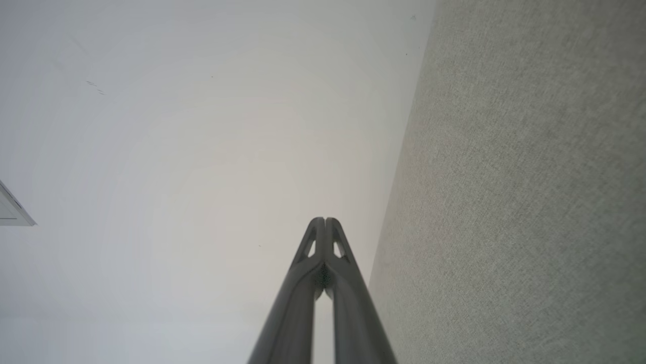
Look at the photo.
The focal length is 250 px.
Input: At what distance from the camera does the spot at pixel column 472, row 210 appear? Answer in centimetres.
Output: 19.2 centimetres
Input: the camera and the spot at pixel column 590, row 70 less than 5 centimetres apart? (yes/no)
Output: no
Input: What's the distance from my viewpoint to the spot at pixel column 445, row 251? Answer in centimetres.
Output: 22.9 centimetres
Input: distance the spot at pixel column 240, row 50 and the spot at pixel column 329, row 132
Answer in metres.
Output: 0.257 metres
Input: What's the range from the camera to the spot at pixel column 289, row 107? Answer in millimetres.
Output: 574 millimetres
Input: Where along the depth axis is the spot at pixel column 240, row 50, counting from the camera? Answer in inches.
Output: 20.0 inches
